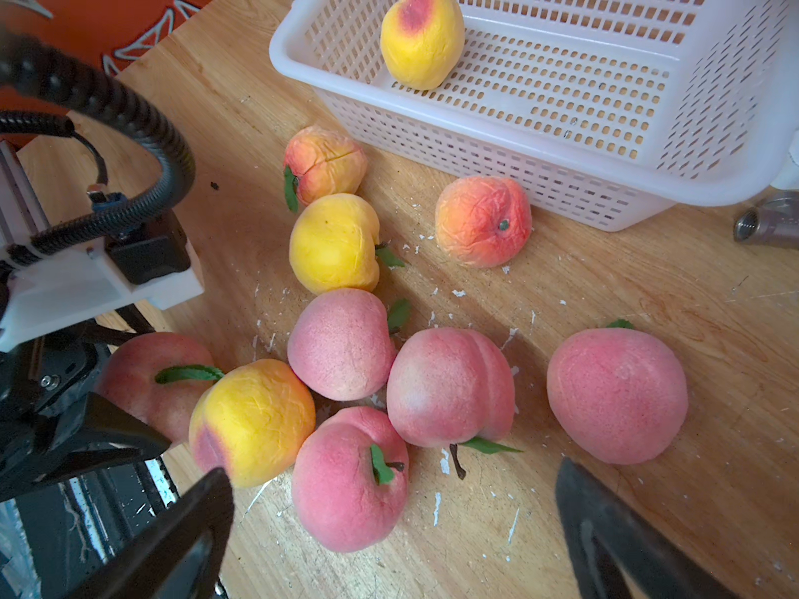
width of the pink leafed peach	6.8 centimeters
estimated 3D distance, the metal pipe fitting at (788,228) to the pink leafed peach at (348,477)	33.9 centimeters
distance from camera to the pink leafed peach	18.4 centimeters
the metal pipe fitting depth value	23.8 centimeters
